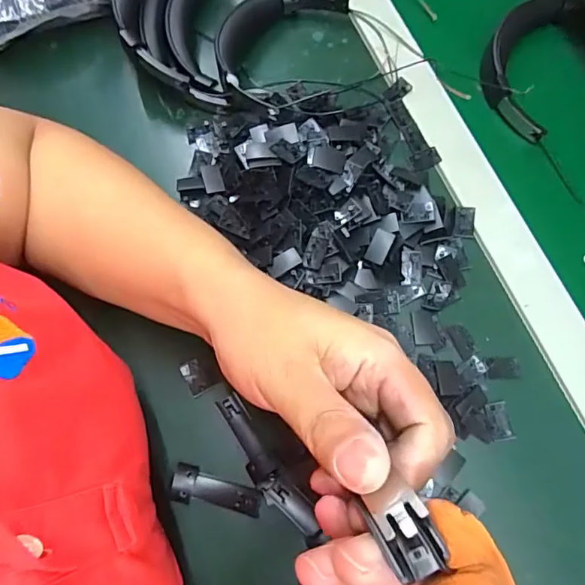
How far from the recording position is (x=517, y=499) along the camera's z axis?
335 mm

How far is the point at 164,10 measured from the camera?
41.4cm

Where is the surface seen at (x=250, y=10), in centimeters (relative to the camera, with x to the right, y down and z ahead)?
(-3.7, -24.7, 42.9)

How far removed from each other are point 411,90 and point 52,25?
12.60 inches

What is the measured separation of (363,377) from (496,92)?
337mm

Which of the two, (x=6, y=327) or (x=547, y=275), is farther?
(x=547, y=275)

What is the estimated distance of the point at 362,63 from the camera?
438mm

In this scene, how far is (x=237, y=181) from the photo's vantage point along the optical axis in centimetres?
39.1

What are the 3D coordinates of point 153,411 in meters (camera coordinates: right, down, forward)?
(-0.097, 0.084, 0.346)

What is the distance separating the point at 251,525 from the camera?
1.104ft

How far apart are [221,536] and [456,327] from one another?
22.2cm

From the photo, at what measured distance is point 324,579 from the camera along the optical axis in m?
0.14

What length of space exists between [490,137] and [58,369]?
1.327 feet

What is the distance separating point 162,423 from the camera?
0.34 metres

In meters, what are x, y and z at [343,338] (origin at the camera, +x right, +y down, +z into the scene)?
(0.020, 0.018, 0.193)

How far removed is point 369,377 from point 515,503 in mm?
221

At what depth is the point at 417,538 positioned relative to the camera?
143mm

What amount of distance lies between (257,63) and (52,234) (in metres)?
0.26

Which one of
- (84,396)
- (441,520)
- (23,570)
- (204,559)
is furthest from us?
(204,559)

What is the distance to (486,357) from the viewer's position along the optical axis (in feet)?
1.18

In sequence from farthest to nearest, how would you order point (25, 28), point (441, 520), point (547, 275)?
point (25, 28), point (547, 275), point (441, 520)

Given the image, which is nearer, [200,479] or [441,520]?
[441,520]

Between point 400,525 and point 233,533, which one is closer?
point 400,525
